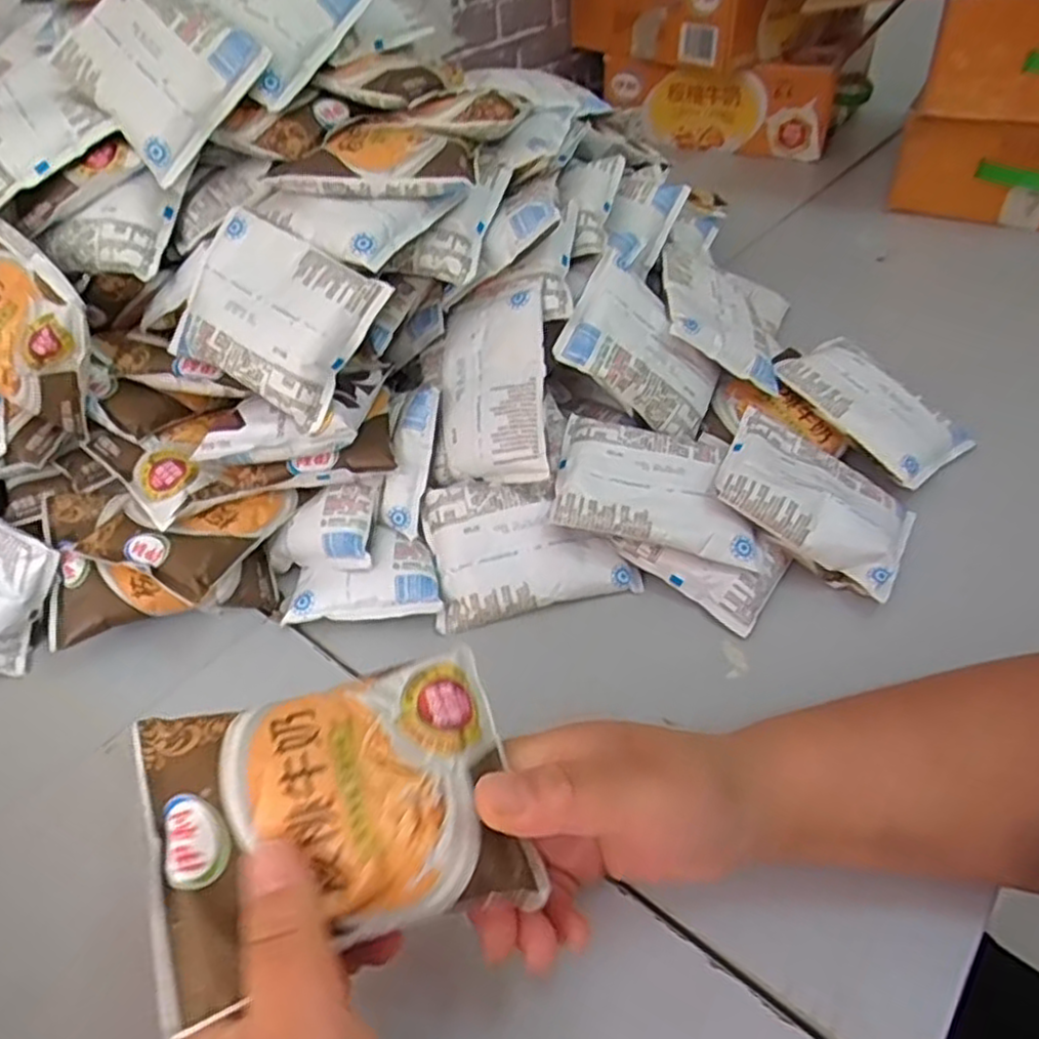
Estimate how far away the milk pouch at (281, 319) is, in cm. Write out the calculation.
Edge pixels: (200, 266), (357, 349)
Physical size ~ 10.4 cm
Size in the image = sqrt((357 - 200)**2 + (349 - 266)**2) = 178 px
Focal length ~ 750 px
Depth = focal length * physical size / size in the image = 750 * 10.4 / 178 = 43.8 cm
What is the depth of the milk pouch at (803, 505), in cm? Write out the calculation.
Edge pixels: (724, 457), (899, 569)
Physical size ~ 13.0 cm
Size in the image = sqrt((899 - 724)**2 + (569 - 457)**2) = 208 px
Depth = focal length * physical size / size in the image = 750 * 13.0 / 208 = 46.9 cm
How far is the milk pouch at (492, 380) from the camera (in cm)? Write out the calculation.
Edge pixels: (501, 279), (501, 484)
Physical size ~ 13.3 cm
Size in the image = 484 - 279 = 205 px
Depth = focal length * physical size / size in the image = 750 * 13.3 / 205 = 48.7 cm
